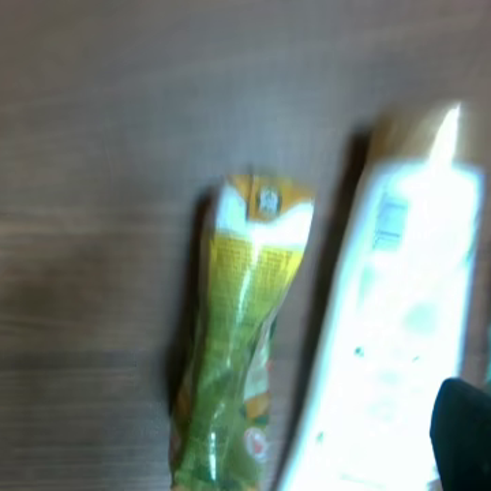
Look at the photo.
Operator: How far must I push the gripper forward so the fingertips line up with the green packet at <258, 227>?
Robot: Around 3.3 in to go.
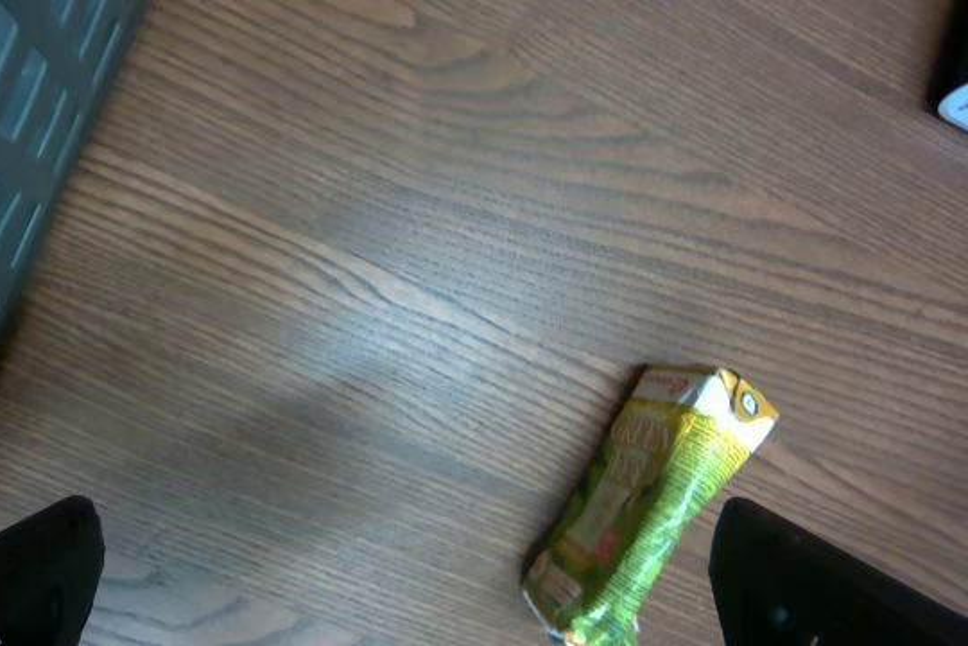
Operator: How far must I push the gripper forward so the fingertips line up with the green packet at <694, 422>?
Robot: Around 5.1 in to go.
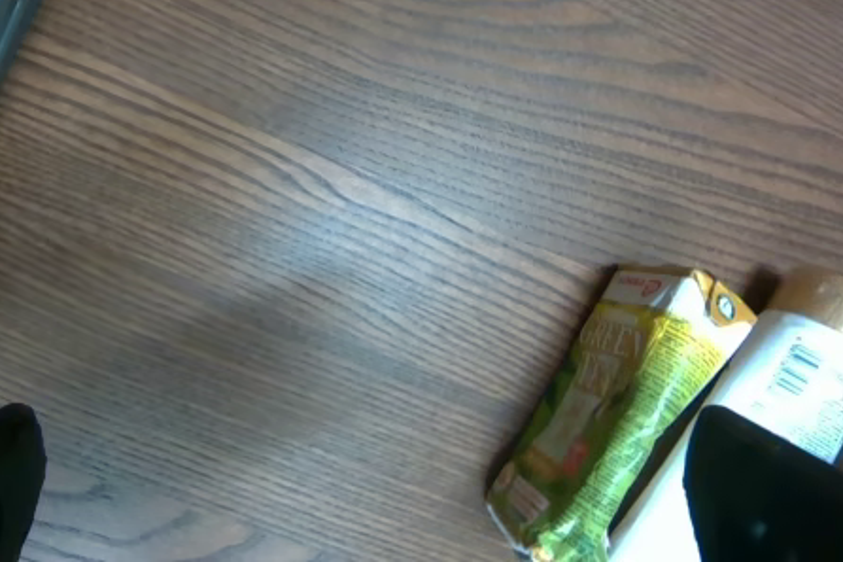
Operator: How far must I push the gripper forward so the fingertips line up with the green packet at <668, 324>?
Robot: Around 5.1 in to go.
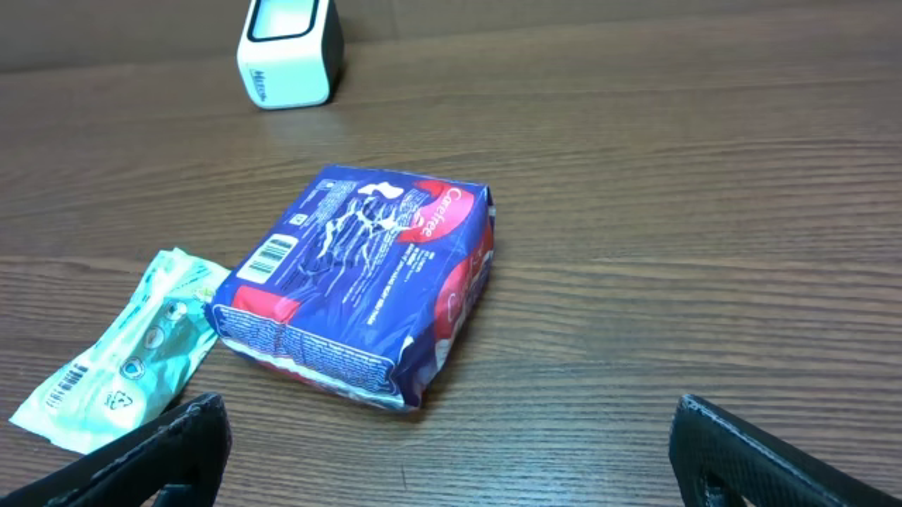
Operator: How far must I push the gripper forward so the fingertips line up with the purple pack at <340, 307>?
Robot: Around 4.4 in to go.
